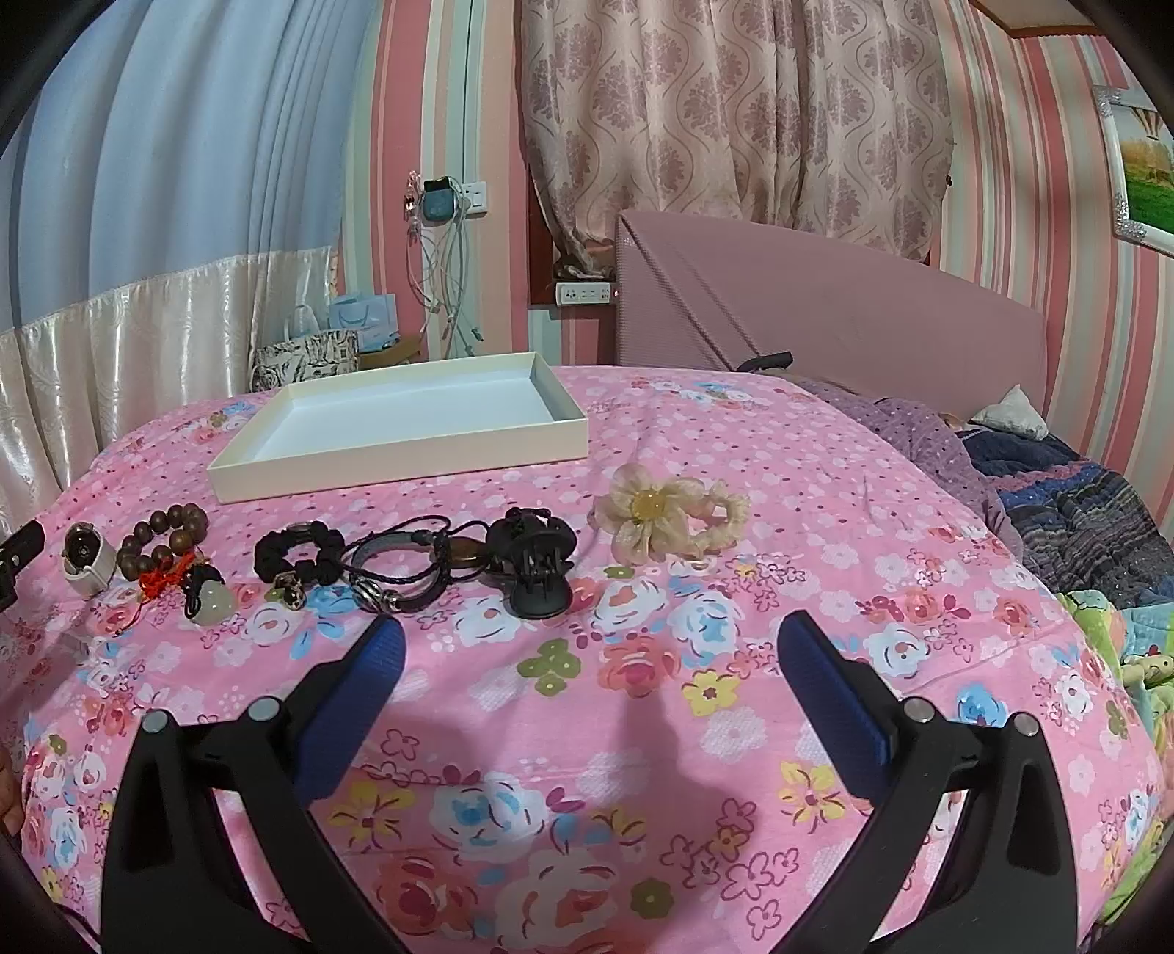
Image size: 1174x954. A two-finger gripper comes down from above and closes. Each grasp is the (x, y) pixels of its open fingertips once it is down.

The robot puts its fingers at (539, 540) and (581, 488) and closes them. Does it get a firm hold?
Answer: No

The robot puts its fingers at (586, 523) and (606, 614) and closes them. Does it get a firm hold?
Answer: No

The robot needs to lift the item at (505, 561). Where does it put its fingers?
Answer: [[455, 547], [610, 584]]

